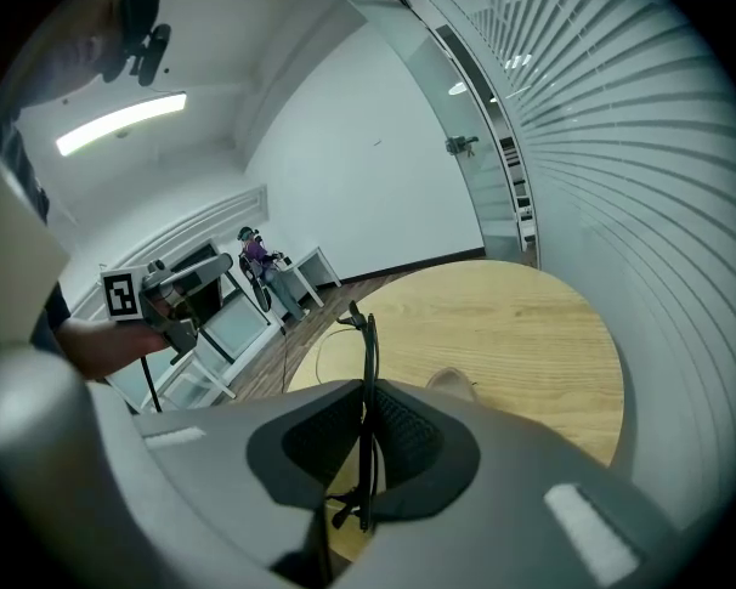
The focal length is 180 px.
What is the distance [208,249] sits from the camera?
2.31m

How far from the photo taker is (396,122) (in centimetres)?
126.6

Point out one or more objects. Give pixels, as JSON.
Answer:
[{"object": "thin glasses", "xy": [368, 396]}]

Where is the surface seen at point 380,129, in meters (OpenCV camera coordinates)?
(0.120, -1.564, 1.366)

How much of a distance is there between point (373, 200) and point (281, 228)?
1868mm

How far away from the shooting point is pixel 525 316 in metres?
0.25

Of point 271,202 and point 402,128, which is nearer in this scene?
point 402,128

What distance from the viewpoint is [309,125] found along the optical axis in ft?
5.21

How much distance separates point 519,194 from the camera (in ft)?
4.32

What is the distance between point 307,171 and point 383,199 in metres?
1.08

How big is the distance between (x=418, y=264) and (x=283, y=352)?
2.06 meters

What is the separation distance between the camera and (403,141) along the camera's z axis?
4.470ft

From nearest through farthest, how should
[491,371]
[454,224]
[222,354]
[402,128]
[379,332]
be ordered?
[491,371] < [379,332] < [402,128] < [454,224] < [222,354]

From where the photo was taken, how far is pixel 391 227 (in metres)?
2.01

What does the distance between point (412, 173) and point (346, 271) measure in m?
1.69

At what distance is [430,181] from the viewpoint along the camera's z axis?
1.51 meters

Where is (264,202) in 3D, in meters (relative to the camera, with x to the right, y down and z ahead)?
(-1.778, -1.573, 2.671)

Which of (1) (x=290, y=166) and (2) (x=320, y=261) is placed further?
(2) (x=320, y=261)
